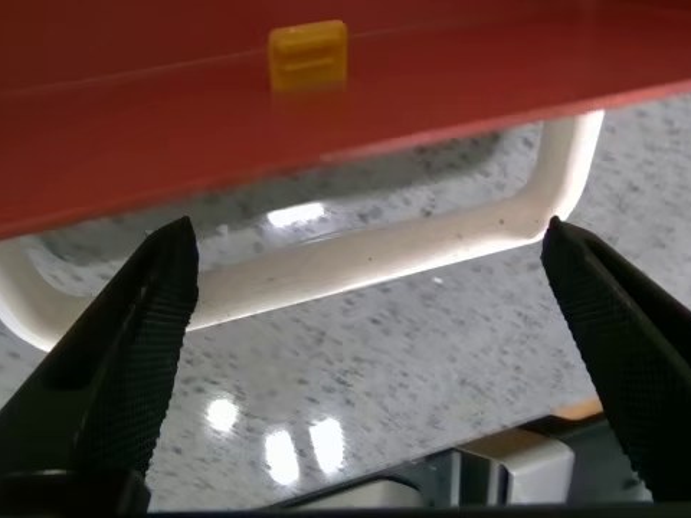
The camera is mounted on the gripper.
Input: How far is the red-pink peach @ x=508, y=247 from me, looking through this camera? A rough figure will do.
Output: I'd need a view that shows the red-pink peach, and this one doesn't.
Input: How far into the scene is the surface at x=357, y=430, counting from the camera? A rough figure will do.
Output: Somewhere near 21 centimetres.
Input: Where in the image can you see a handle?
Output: x=357, y=262
